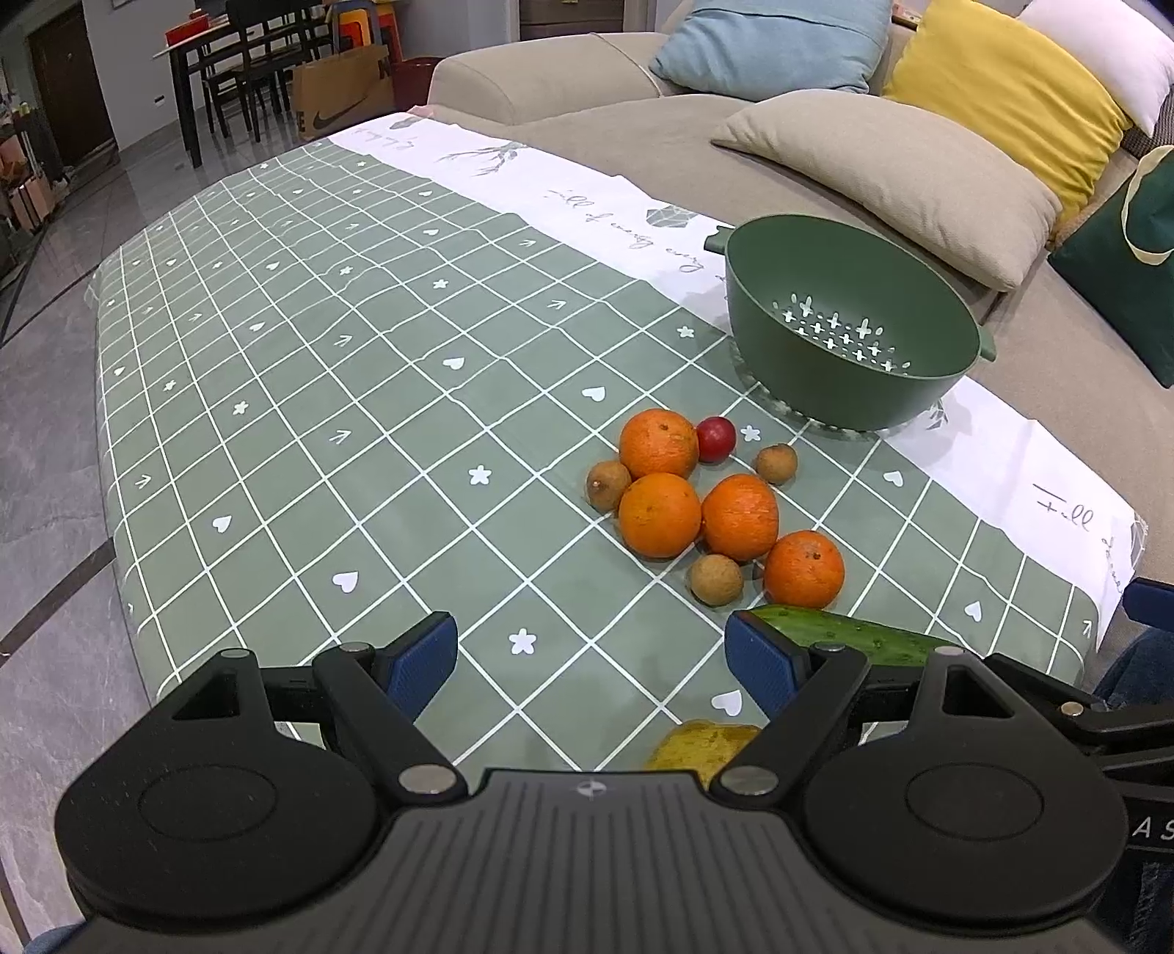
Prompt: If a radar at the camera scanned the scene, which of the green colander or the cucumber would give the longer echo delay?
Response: the green colander

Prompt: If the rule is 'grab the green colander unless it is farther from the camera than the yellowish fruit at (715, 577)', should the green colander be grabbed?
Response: no

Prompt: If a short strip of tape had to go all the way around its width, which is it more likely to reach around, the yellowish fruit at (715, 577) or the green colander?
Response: the yellowish fruit

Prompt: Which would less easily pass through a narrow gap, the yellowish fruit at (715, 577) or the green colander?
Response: the green colander

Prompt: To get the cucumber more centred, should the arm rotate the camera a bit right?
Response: yes

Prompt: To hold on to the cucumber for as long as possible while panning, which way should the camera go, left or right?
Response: right

